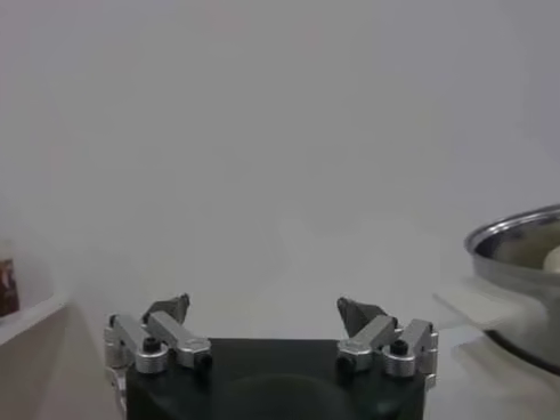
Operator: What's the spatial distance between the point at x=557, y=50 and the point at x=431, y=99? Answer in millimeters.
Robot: 220 mm
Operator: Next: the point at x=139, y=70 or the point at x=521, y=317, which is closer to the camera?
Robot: the point at x=521, y=317
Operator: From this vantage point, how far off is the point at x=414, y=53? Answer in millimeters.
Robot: 677 mm
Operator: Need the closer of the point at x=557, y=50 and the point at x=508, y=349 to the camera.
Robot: the point at x=508, y=349
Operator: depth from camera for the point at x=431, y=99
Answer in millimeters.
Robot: 682 mm
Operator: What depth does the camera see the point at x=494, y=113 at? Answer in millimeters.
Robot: 686 mm
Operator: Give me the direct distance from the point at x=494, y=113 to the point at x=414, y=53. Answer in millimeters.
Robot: 174 mm
